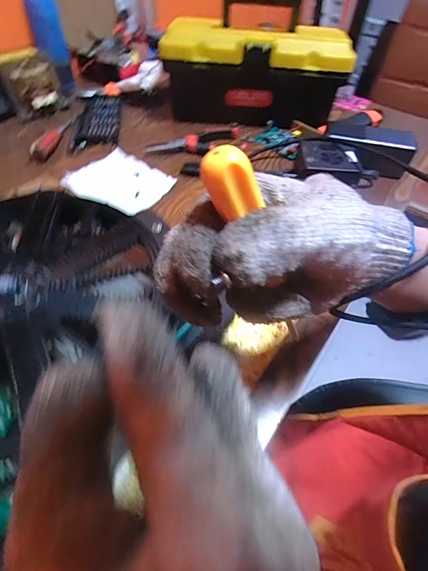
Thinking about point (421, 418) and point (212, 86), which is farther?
point (212, 86)

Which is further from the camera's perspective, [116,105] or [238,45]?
[116,105]

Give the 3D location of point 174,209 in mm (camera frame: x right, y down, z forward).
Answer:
(-52, -101, 428)

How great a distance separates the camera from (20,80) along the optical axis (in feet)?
1.71

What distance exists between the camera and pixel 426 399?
1.476 feet

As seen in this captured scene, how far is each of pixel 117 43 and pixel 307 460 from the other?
744 mm

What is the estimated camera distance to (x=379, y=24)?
1184 millimetres

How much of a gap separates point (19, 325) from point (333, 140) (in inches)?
17.59

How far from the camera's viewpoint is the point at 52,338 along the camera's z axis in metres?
0.23

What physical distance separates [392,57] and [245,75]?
70.3cm

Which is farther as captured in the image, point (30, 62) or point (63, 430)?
point (30, 62)

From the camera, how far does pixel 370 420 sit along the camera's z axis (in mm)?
268

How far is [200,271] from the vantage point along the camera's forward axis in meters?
0.13

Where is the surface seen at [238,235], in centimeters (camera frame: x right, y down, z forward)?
(1.0, -2.0, 12.9)

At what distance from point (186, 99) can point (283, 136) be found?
206 mm

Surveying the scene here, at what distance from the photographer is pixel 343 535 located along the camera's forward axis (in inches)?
9.51

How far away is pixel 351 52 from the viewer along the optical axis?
19.17 inches

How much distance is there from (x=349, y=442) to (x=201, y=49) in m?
0.54

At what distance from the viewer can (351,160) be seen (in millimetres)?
428

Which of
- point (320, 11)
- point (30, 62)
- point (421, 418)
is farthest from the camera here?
point (320, 11)

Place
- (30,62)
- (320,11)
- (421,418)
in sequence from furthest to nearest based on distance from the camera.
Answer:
(320,11), (30,62), (421,418)

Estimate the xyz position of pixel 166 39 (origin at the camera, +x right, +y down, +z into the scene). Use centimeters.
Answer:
(-6.9, -36.0, 47.4)
